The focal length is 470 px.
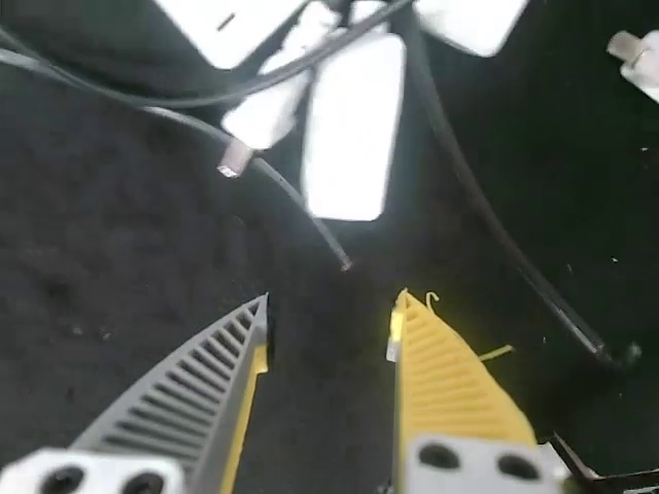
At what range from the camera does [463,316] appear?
0.178 m

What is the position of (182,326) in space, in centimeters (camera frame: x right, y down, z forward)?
(-5.0, 3.2, 17.4)

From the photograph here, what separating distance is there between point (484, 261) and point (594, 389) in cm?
8.5

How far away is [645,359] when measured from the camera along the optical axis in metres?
0.192

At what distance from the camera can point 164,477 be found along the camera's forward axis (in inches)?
2.67

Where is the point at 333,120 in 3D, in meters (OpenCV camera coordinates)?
(0.004, -0.030, 0.117)

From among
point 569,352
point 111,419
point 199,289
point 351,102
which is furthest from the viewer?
point 569,352

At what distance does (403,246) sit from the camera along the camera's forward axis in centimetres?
16.3

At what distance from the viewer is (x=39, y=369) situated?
0.597 ft

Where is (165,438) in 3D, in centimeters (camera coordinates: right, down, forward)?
(-2.6, 3.4, 8.0)

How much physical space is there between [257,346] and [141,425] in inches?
1.36

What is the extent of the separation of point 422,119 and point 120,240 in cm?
10.5

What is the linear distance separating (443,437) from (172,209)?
109 mm

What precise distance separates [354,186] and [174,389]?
0.062 meters

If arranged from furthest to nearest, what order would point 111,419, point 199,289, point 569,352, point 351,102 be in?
1. point 569,352
2. point 199,289
3. point 351,102
4. point 111,419

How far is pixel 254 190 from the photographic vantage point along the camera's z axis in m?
0.150

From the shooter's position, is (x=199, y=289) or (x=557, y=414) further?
(x=557, y=414)

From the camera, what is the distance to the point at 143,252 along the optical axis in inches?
6.25

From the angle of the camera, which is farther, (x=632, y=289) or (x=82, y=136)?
(x=632, y=289)

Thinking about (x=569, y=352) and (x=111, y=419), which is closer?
(x=111, y=419)

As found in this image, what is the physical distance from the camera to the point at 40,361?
7.09 inches

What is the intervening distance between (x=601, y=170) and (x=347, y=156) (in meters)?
0.093

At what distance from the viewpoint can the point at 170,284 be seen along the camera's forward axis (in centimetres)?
16.5
